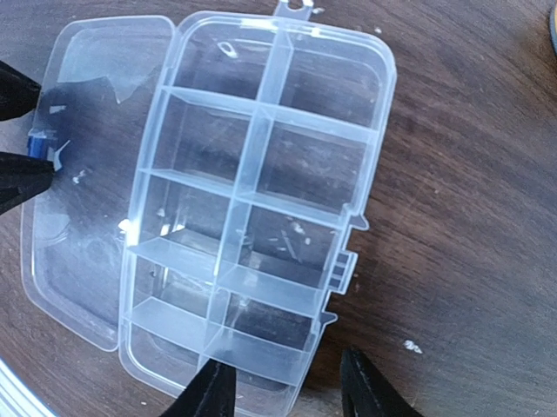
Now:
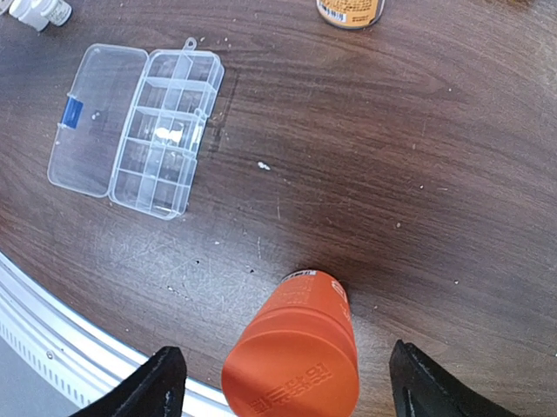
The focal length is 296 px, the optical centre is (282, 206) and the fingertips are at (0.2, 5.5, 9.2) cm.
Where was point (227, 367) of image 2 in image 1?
out of view
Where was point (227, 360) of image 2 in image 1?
out of view
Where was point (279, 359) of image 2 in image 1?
out of view
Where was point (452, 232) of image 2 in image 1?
out of view
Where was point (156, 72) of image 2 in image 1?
[192, 67]
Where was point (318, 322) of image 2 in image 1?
out of view
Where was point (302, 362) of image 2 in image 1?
out of view
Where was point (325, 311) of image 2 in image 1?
out of view
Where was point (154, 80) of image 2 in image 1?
[196, 95]
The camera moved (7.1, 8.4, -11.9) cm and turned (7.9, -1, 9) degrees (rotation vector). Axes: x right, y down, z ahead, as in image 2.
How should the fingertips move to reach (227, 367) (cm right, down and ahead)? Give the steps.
Same point in image 1: out of view, so can't triangulate
Depth ~ 9.4 cm
Right of the camera ~ -2.0 cm
Down from the camera ~ 5.8 cm
Offset = (right, down, depth) - fingertips = (-2.0, 5.8, 9.4) - (0.2, 5.5, 9.2) = (-2.2, 0.3, 0.2) cm
Between the fingers? maybe
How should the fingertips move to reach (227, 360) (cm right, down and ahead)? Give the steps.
Same point in image 1: out of view, so can't triangulate
Depth ~ 9.5 cm
Right of the camera ~ -2.0 cm
Down from the camera ~ 5.6 cm
Offset = (right, down, depth) - fingertips = (-2.0, 5.6, 9.5) - (0.2, 5.5, 9.2) = (-2.2, 0.1, 0.3) cm
Between the fingers? maybe
